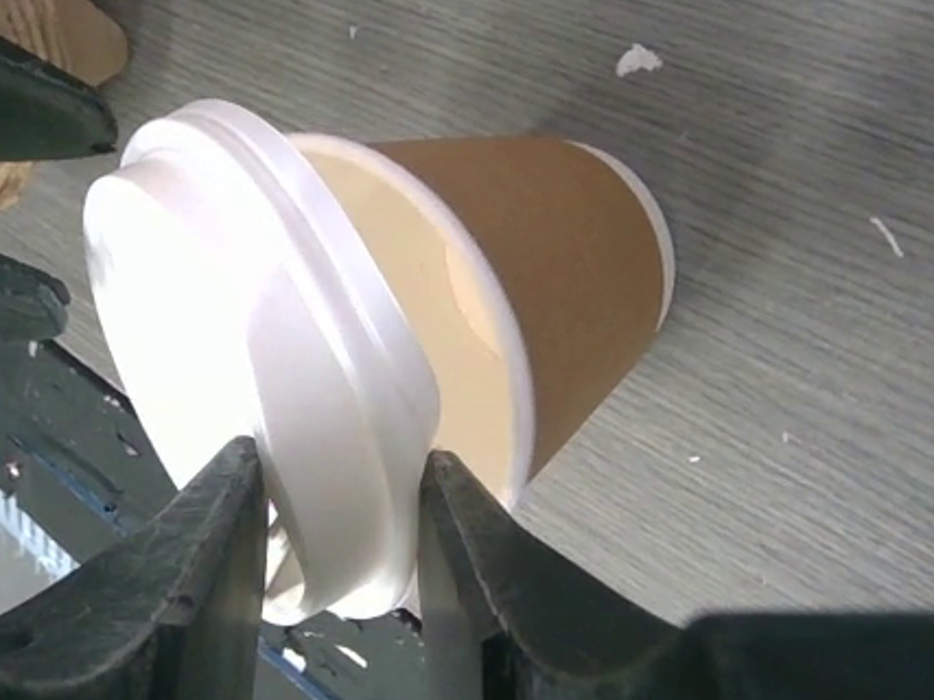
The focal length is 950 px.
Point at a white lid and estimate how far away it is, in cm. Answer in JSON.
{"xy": [265, 348], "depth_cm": 12.6}
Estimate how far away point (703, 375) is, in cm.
22.6
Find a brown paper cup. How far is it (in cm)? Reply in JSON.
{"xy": [510, 228], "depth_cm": 16.3}
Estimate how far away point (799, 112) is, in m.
0.20
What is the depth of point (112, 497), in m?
0.41
